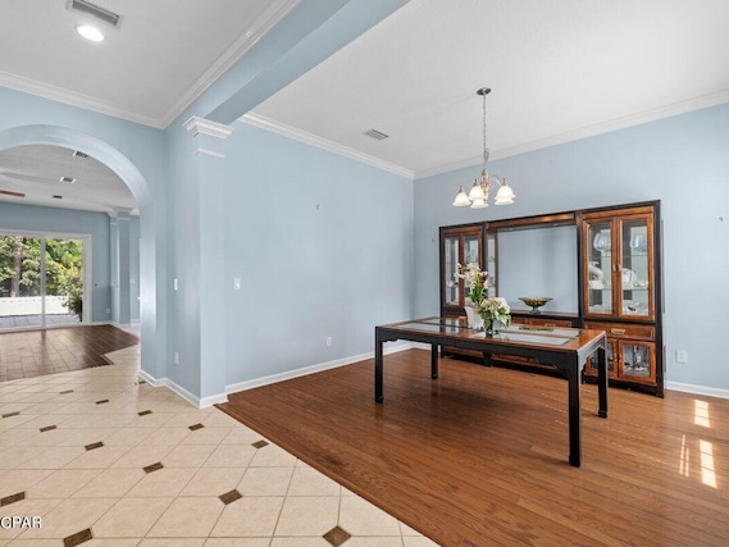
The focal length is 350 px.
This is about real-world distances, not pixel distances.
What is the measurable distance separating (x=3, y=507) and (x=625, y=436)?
13.2 feet

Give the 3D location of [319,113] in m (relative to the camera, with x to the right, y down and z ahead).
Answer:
(-0.49, -1.73, 3.81)

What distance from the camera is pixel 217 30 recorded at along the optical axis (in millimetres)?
2480

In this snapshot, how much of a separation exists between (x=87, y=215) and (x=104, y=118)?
682 centimetres

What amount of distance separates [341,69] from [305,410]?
3031 millimetres

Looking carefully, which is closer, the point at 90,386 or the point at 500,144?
the point at 90,386

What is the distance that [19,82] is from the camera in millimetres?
3004

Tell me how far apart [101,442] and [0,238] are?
8059 millimetres

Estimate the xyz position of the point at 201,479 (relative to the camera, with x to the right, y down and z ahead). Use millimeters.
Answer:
(-1001, 1265, 2151)

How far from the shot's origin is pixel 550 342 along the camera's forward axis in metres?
2.57

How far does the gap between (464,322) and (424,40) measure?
97.2 inches

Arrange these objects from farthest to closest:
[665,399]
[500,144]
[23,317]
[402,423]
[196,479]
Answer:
[23,317]
[500,144]
[665,399]
[402,423]
[196,479]

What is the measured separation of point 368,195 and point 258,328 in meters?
2.57

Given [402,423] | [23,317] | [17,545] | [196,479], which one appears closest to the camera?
[17,545]

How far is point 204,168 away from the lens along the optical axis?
3.34 meters

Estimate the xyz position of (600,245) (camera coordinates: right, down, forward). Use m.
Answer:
(2.66, -0.32, 4.05)

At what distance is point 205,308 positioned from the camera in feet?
10.9

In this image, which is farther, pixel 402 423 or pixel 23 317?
pixel 23 317

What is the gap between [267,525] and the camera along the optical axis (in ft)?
5.79

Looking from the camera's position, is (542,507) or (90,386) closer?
(542,507)

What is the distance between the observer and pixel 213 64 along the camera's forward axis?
113 inches

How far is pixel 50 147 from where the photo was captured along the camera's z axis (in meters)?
4.52

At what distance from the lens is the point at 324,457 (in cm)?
241
